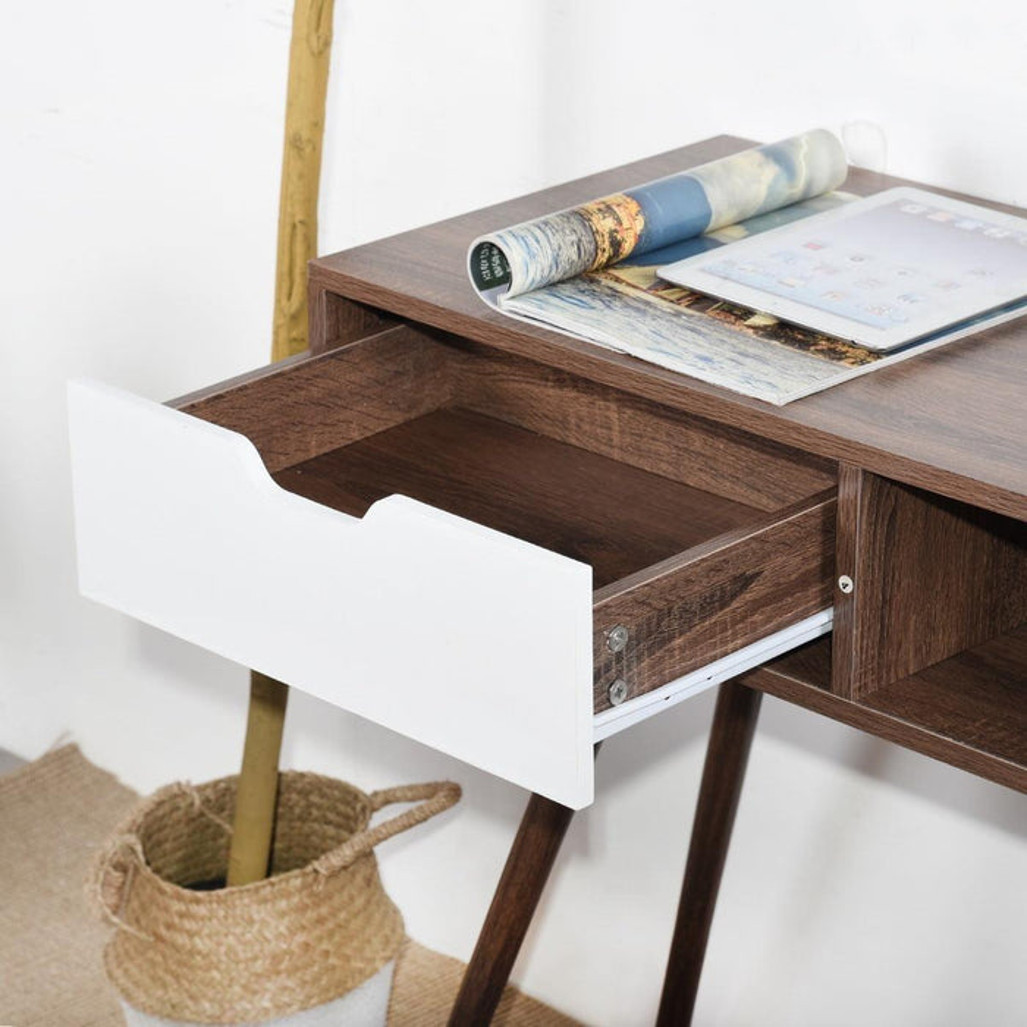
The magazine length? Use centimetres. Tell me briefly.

Roughly 33 cm.

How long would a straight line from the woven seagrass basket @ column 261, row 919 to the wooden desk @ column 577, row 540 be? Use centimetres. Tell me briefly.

Looks like 68 cm.

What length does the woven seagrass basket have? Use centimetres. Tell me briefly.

32 cm.

